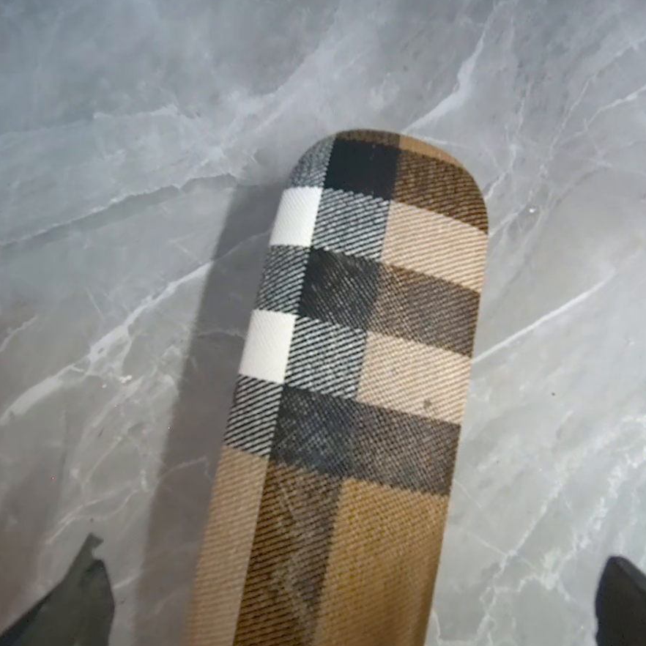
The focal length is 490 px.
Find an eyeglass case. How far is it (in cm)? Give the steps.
Location: (346, 438)
Edge pixels: (226, 430), (454, 471)
Apparent size = sqrt((454 - 226)**2 + (471 - 430)**2) = 232 px
Real size ~ 5.7 cm
Distance = focal length * real size / apparent size = 490 * 5.7 / 232 = 12.0 cm
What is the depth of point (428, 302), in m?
0.125
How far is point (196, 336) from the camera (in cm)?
16.4
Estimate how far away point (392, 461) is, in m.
0.117
